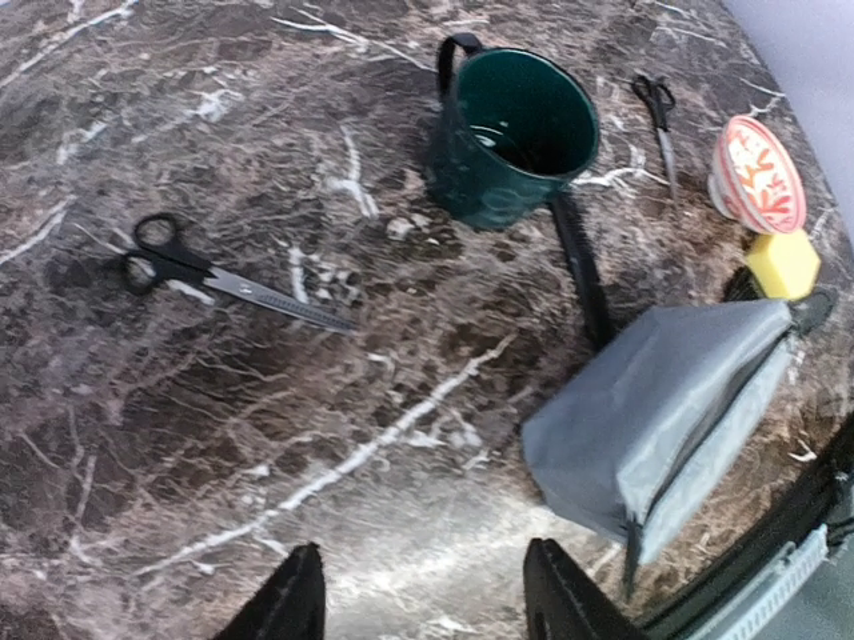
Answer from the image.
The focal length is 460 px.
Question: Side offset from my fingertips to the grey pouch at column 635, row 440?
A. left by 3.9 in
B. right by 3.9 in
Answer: B

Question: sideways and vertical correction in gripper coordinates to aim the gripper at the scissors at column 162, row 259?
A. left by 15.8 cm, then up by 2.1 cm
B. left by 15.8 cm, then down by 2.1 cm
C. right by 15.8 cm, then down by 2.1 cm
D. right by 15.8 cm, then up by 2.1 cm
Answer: A

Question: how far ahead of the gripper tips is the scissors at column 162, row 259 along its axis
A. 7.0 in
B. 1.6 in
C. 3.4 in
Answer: A

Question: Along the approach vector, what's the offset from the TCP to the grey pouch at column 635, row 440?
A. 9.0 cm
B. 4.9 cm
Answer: A

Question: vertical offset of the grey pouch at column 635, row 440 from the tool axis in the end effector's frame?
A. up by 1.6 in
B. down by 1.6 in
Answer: B

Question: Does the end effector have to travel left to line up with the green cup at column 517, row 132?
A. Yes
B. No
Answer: B

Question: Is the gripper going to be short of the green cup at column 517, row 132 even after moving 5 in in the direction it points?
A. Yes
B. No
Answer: A

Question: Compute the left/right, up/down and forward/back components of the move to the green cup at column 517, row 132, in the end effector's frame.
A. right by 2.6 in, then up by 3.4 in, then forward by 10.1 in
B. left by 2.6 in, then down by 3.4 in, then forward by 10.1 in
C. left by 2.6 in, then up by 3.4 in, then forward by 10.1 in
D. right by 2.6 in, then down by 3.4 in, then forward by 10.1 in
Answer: A

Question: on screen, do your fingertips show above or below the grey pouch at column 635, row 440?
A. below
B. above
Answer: A

